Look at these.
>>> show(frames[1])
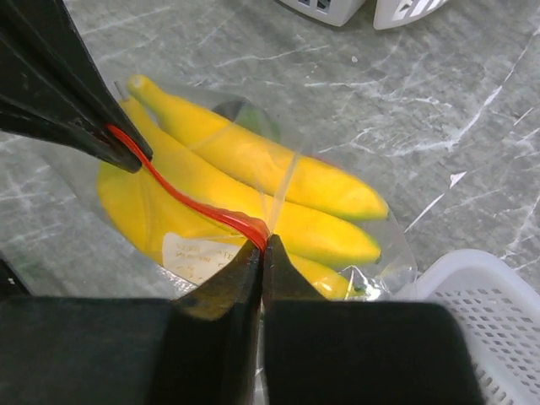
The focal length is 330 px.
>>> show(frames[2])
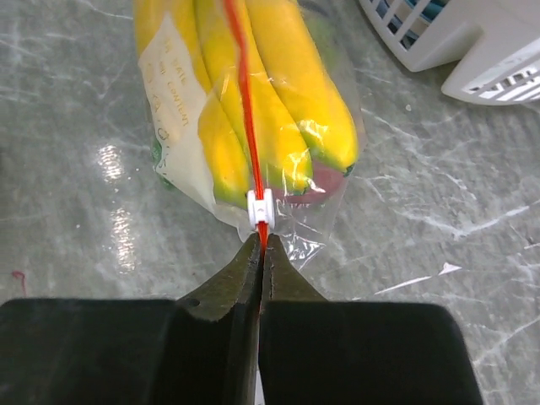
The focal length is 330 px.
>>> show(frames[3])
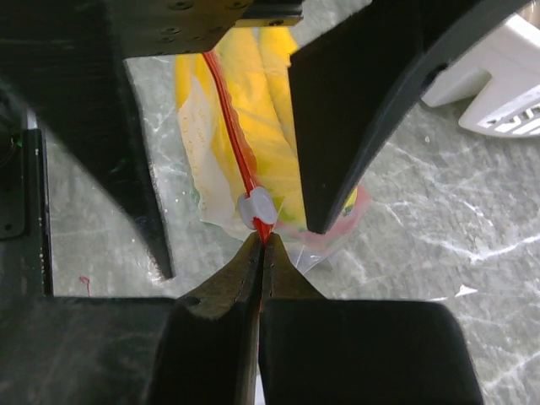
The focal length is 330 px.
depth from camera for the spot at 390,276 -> ~353 millimeters.
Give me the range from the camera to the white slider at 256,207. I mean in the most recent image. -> ~129 millimeters.
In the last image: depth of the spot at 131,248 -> ~339 millimeters.
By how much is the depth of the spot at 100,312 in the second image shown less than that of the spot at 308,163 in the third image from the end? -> 165 millimeters.
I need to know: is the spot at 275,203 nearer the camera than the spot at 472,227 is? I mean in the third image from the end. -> Yep.
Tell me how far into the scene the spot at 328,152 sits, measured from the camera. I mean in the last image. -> ~126 millimeters.
